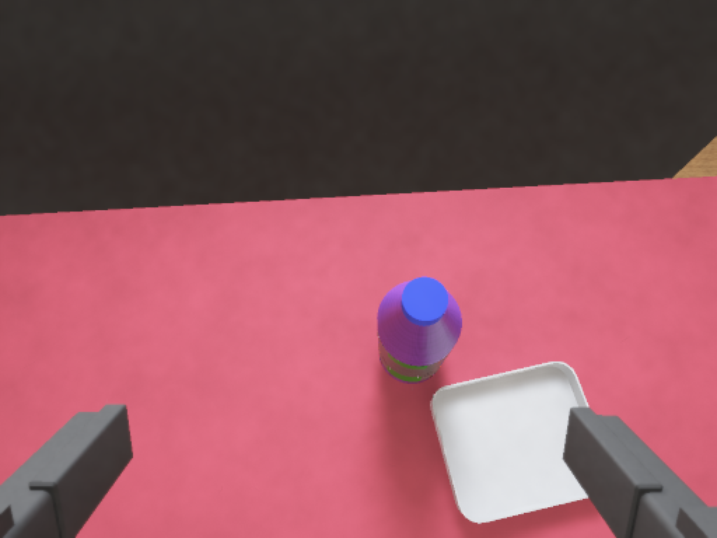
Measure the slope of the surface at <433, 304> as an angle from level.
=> 0°.
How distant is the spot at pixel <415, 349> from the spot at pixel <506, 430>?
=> 16.2 centimeters.
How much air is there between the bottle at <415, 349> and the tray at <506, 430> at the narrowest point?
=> 1.4 centimeters.
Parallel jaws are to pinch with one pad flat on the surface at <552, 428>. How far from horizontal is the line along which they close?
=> 90°.
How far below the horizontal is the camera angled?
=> 68°.
